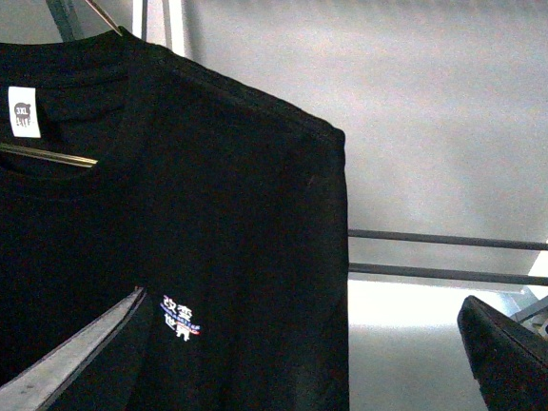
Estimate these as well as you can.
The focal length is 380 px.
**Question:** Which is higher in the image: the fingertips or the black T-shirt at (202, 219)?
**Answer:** the black T-shirt at (202, 219)

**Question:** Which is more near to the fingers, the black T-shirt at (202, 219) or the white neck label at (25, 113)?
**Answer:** the black T-shirt

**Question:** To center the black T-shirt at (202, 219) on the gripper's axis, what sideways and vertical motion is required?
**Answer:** left 2.1 inches; down 2.0 inches

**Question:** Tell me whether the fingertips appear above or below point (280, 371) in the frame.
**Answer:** above

